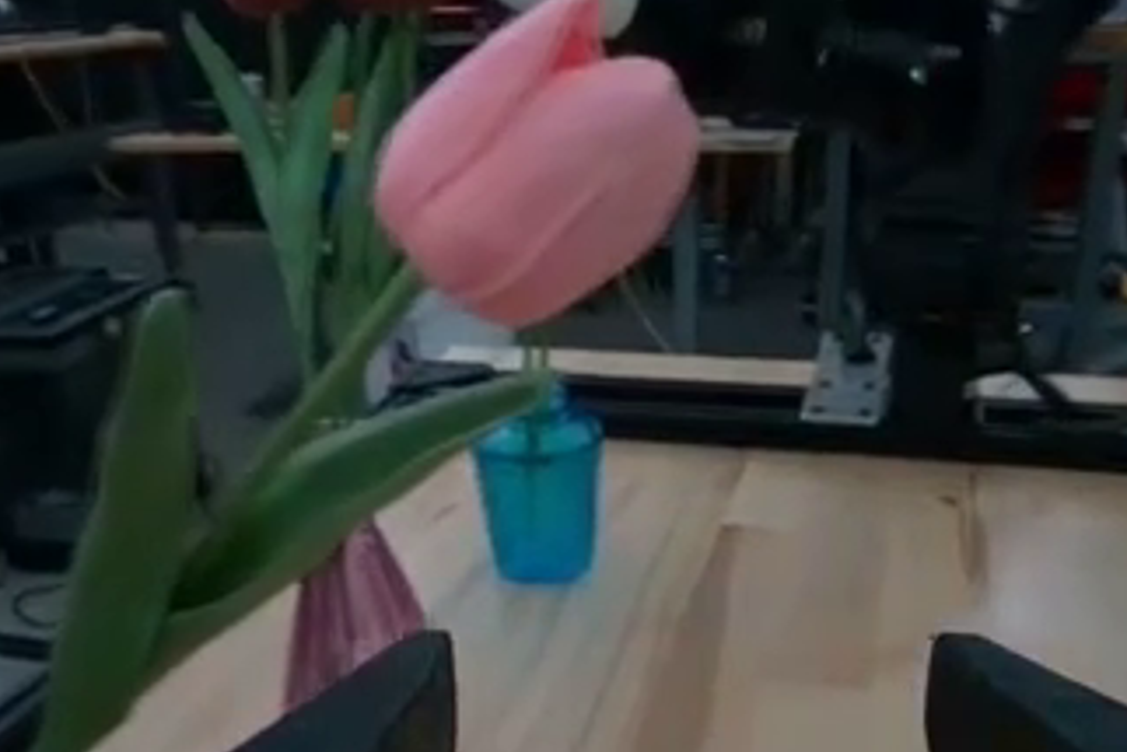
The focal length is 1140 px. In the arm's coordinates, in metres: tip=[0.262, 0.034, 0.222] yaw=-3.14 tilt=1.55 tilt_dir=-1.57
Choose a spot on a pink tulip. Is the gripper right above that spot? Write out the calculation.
Pink tulip: at (540, 155)
Where the gripper would land: below the image
Offset right in the image ≈ -0.019 m
Offset up in the image ≈ 0.062 m
Image right, in the arm's axes = (cos(yaw), sin(yaw)) = (cos(-3.14), sin(-3.14)) = (-1.000, -0.002)
Image up, in the arm's axes = (-sin(yaw), cos(yaw)) = (0.002, -1.000)
Move = offset right × image right + offset up × image up = -0.019 × (-1.000, -0.002) + 0.062 × (0.002, -1.000) = (0.019, -0.062) m
New position = tip + move = (0.262, 0.034) + (0.019, -0.062) = (0.281, -0.028) m
Distance to move = √(0.019² + (-0.062)²) = 0.065 m
Lined up (within 0.02 m)? 0.065 ≥ 0.02, so no
